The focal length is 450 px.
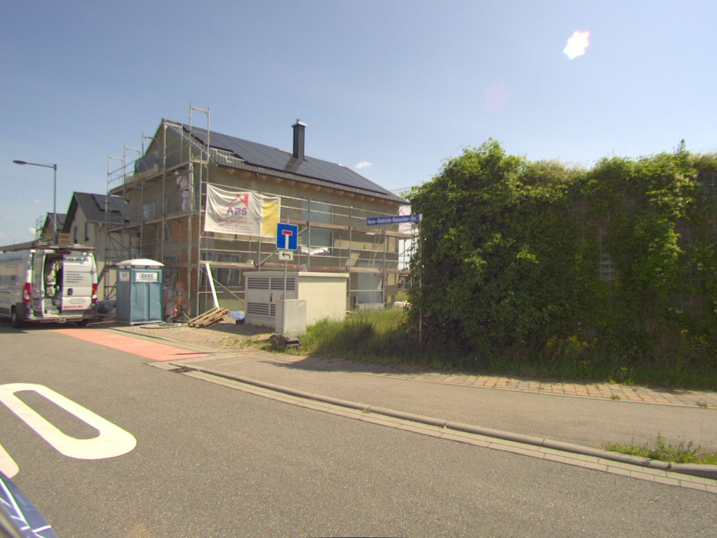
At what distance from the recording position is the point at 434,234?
9.01m

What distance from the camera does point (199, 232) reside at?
16507 mm

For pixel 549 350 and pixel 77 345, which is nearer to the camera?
pixel 549 350

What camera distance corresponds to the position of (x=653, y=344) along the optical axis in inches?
320

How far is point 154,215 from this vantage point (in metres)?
22.5

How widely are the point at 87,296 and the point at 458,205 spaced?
12.4 meters

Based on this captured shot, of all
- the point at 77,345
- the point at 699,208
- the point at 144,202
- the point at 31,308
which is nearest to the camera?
the point at 699,208

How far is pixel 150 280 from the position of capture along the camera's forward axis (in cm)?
1545

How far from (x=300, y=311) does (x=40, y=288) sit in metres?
7.66

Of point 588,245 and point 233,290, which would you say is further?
point 233,290

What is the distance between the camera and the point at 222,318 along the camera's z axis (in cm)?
1520

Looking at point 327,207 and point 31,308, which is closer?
point 31,308

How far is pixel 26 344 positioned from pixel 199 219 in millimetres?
6949

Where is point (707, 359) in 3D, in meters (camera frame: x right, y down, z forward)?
(6.21, 1.57, 7.94)

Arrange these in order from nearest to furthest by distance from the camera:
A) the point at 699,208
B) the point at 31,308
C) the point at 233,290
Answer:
1. the point at 699,208
2. the point at 31,308
3. the point at 233,290

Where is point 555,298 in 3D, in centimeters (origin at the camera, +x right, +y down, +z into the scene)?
(384, 56, 868)

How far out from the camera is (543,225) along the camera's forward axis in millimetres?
8816

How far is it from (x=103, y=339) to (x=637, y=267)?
1306 cm

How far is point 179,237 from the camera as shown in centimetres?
1954

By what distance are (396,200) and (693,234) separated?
60.2 feet

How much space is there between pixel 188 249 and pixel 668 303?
17.5 meters

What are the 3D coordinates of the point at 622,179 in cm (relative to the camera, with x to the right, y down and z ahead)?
(512, -168, 864)

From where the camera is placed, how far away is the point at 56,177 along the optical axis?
2040 cm
